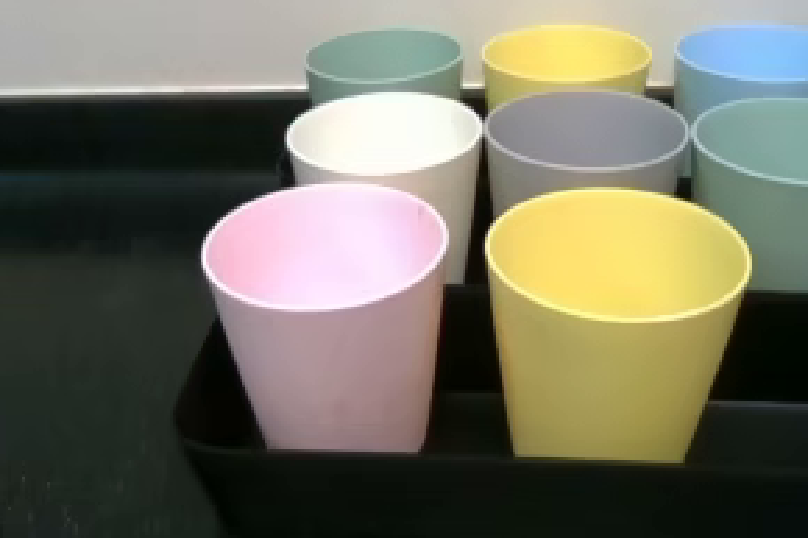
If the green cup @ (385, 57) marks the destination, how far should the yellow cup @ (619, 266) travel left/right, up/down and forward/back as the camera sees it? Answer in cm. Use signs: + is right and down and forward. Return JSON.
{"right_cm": -7.6, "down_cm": -10.9, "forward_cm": 15.8}
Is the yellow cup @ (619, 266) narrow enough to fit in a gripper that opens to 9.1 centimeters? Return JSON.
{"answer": true}
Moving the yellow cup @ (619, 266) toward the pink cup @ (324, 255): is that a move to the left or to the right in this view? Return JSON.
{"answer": "left"}
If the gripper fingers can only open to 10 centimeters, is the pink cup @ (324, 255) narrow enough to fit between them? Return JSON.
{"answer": true}
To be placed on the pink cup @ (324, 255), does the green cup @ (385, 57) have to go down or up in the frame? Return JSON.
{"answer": "down"}
